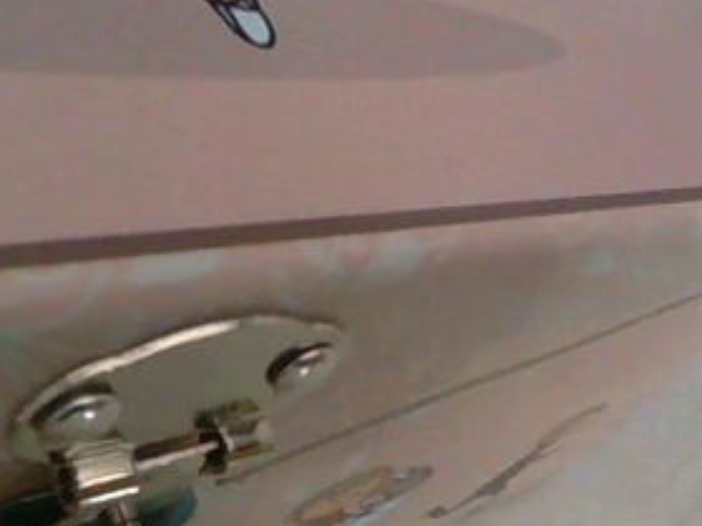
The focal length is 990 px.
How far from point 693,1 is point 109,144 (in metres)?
0.090

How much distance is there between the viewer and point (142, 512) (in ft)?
0.251

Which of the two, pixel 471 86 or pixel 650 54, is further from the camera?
pixel 650 54

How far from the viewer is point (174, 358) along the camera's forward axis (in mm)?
64

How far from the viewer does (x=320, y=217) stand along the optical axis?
6.8 centimetres

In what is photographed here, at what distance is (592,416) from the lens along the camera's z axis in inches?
5.85

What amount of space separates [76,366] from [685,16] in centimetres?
9.2

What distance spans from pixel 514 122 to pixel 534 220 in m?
0.012

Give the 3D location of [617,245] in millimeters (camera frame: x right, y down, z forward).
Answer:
(24, -2, 89)

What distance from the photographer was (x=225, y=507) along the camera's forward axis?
9.2 cm

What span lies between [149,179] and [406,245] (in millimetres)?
19

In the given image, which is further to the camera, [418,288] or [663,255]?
[663,255]

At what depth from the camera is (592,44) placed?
4.14 inches

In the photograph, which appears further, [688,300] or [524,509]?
[524,509]

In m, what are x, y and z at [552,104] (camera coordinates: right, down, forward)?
(0.019, -0.015, 0.093)

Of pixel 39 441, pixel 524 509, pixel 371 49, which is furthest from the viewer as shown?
pixel 524 509

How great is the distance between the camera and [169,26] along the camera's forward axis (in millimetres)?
73

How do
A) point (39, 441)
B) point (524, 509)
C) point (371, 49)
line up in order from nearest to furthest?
point (39, 441) < point (371, 49) < point (524, 509)

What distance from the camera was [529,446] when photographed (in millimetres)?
142

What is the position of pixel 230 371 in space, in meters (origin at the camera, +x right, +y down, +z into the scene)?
(-0.008, 0.008, 0.069)

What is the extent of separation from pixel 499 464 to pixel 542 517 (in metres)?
0.041

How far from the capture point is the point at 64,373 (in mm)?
60

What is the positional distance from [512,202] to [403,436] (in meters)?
0.034
